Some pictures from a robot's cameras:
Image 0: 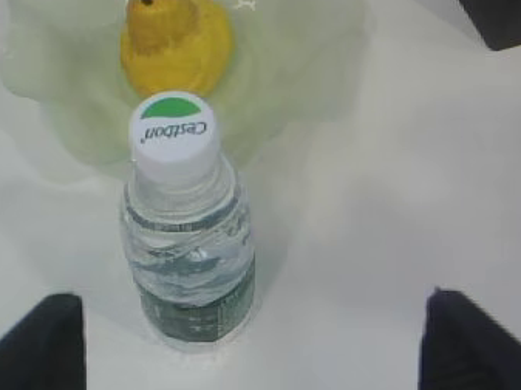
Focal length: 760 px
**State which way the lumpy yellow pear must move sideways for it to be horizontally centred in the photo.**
Right

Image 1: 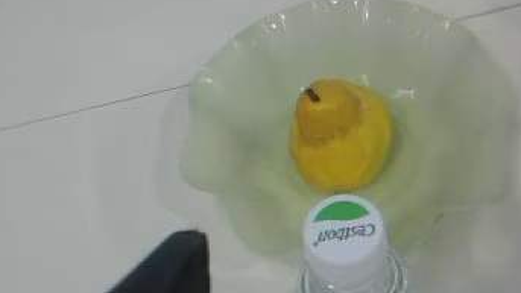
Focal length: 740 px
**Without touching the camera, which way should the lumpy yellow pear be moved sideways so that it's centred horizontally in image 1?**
Left

